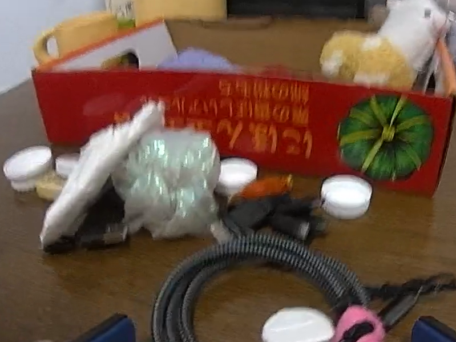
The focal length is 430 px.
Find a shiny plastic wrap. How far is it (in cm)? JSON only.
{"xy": [164, 184], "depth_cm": 21.3}
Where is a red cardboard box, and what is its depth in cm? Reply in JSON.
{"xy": [275, 114], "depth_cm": 26.3}
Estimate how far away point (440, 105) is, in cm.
22.7
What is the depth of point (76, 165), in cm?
21.0
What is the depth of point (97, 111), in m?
0.303
